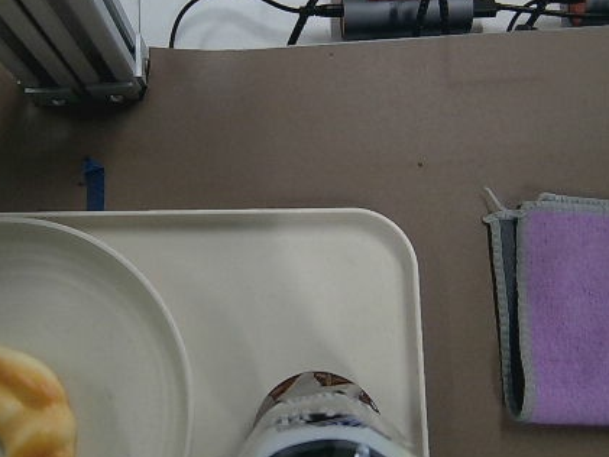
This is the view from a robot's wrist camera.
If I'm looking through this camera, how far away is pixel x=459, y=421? I'd estimate 35.8 cm.
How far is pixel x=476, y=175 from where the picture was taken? About 38.4 cm.
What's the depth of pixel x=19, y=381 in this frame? The camera is 32.3 cm from pixel x=19, y=381.
